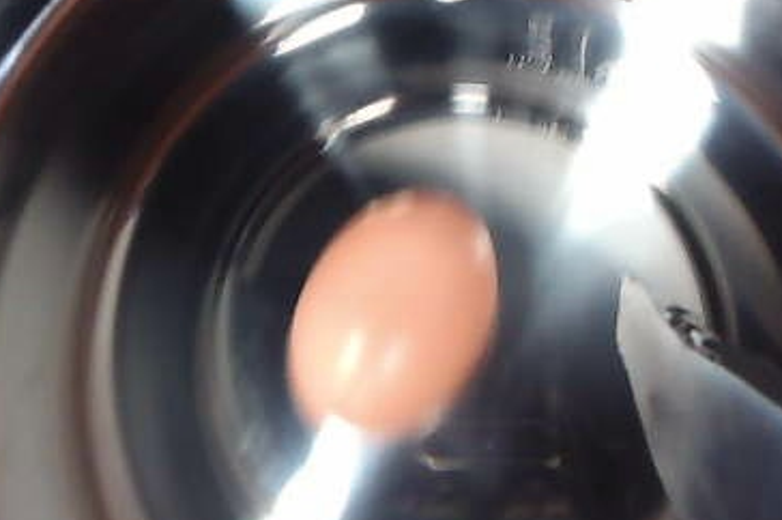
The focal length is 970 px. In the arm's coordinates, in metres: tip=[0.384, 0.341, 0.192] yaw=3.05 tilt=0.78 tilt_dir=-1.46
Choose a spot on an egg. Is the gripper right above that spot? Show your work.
Egg: pixel (394, 308)
Where the gripper would land: (370, 401)
Offset right in the image ≈ 0.007 m
Offset up in the image ≈ 0.018 m
Image right, in the arm's axes = (cos(yaw), sin(yaw)) = (cos(3.05), sin(3.05)) = (-0.996, 0.091)
Image up, in the arm's axes = (-sin(yaw), cos(yaw)) = (-0.091, -0.996)
Move = offset right · image right + offset up · image up = 0.007 · (-0.996, 0.091) + 0.018 · (-0.091, -0.996) = (-0.009, -0.017) m
New position = tip + move = (0.384, 0.341) + (-0.009, -0.017) = (0.375, 0.324) m
Distance to move = √((-0.009)² + (-0.017)²) = 0.019 m
Lined up (within 0.02 m)? 0.019 < 0.02, so yes
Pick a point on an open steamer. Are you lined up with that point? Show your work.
Open steamer: pixel (303, 164)
Where the gripper would land: (370, 401)
Offset right in the image ≈ -0.020 m
Offset up in the image ≈ 0.068 m
Image right, in the arm's axes = (cos(yaw), sin(yaw)) = (cos(3.05), sin(3.05)) = (-0.996, 0.091)
Image up, in the arm's axes = (-sin(yaw), cos(yaw)) = (-0.091, -0.996)
Move = offset right · image right + offset up · image up = -0.020 · (-0.996, 0.091) + 0.068 · (-0.091, -0.996) = (0.014, -0.070) m
New position = tip + move = (0.384, 0.341) + (0.014, -0.070) = (0.398, 0.271) m
Distance to move = √(0.014² + (-0.070)²) = 0.071 m
Lined up (within 0.02 m)? 0.071 ≥ 0.02, so no
